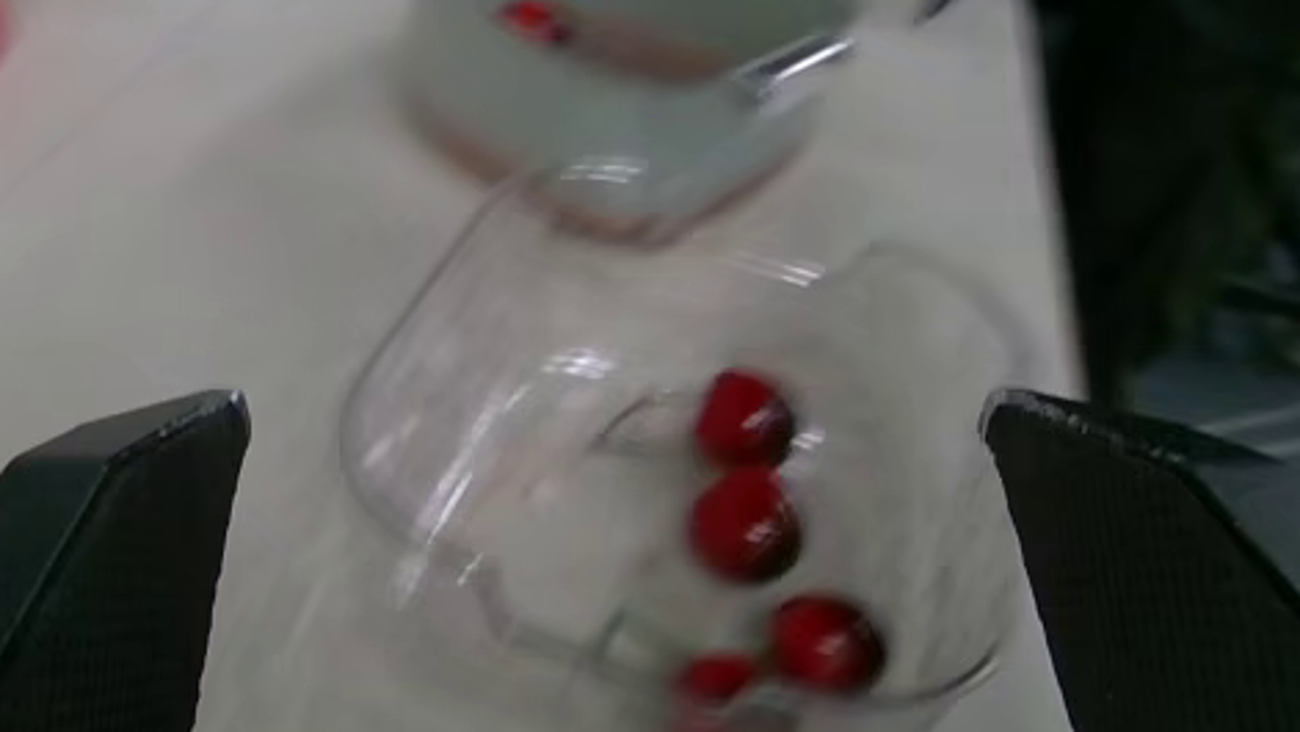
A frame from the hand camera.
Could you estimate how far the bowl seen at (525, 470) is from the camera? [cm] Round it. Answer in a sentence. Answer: The camera sees the bowl seen at (525, 470) at a depth of 33 centimeters.
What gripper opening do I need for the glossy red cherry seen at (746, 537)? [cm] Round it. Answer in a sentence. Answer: The glossy red cherry seen at (746, 537) is approximately 3 centimeters in width.
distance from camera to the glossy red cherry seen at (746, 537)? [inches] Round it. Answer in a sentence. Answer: In this image, the depth of the glossy red cherry seen at (746, 537) is roughly 11 inches.
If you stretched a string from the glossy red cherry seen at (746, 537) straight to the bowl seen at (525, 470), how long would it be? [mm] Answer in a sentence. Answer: A straight line from the glossy red cherry seen at (746, 537) to the bowl seen at (525, 470) would be 70 millimeters long.
